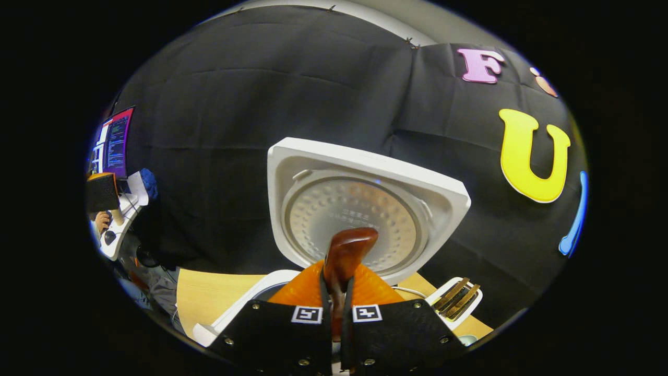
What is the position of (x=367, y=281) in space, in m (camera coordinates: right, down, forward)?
(0.022, 0.070, 0.099)

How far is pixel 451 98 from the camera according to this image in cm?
42.8

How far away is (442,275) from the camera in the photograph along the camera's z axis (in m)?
0.458

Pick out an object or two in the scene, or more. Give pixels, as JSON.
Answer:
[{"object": "wooden table", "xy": [209, 293]}, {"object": "toaster", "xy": [455, 298]}]

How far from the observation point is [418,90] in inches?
20.33

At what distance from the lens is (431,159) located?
532 millimetres

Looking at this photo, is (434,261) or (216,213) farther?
(216,213)

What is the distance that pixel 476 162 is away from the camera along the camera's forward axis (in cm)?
39.6

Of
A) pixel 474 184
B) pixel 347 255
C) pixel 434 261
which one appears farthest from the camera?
pixel 434 261

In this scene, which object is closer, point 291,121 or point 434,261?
point 434,261

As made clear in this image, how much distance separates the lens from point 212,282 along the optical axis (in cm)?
36.4

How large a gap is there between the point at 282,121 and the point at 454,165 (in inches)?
34.23

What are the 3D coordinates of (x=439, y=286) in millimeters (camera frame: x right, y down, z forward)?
(400, 415, 455)

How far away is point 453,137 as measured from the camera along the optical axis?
1.497 feet

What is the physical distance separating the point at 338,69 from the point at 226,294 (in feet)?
4.138

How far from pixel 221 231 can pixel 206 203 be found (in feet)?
0.753

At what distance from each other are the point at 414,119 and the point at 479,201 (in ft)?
1.395

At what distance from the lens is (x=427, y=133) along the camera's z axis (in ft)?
1.738
